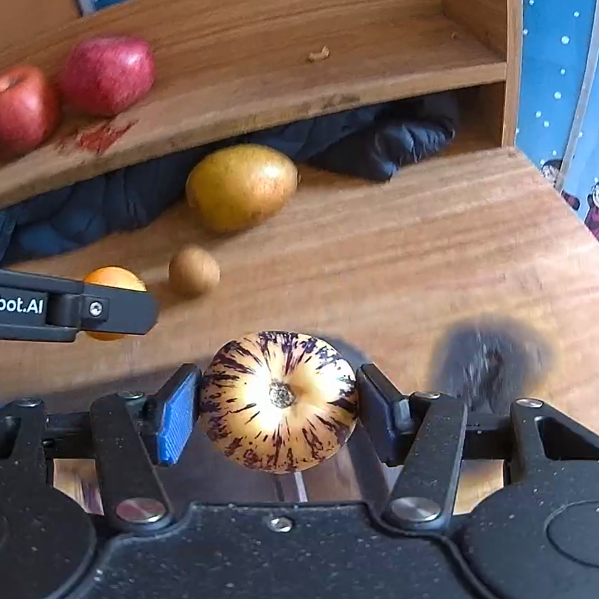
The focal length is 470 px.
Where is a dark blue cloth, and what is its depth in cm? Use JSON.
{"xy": [369, 142], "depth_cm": 30.3}
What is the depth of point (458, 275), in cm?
24.3
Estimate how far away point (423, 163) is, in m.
0.315
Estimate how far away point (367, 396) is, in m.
0.121
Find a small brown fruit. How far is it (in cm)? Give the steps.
Pixel: (195, 272)
Edge pixels: (194, 245), (194, 296)
Apparent span = 296 - 245 = 51 px
True span ~ 2.9 cm
Depth = focal length * true span / apparent span = 470 * 2.9 / 51 = 26.7 cm
